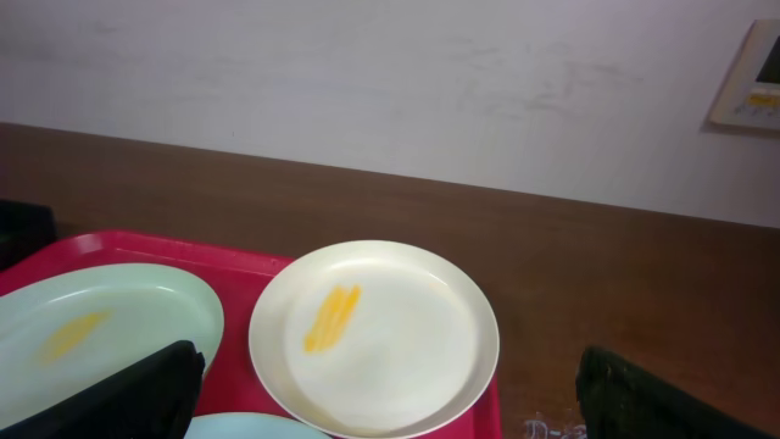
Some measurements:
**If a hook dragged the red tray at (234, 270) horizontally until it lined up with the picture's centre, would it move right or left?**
right

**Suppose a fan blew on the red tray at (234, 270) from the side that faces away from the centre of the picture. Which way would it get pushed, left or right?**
right

